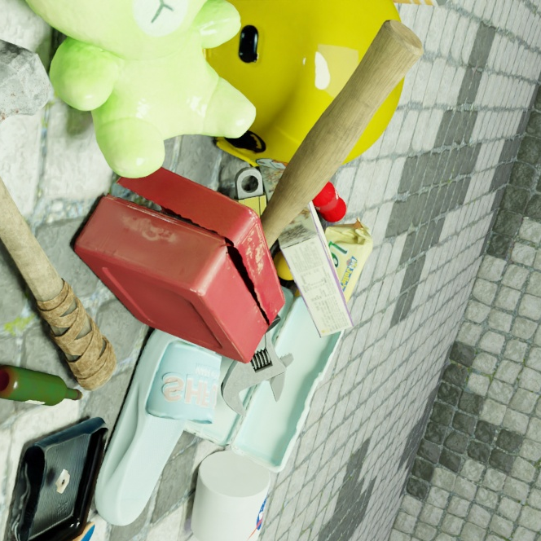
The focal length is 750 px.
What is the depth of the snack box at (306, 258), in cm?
79.8
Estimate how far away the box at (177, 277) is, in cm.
61.6
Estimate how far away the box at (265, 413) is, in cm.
85.2
